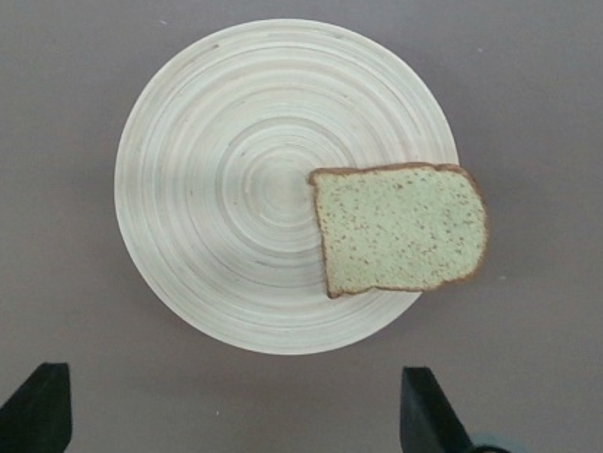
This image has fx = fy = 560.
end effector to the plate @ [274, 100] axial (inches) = 13.4
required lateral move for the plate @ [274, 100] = right
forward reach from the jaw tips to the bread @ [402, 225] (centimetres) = 31.3
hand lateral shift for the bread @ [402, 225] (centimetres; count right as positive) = +12.0
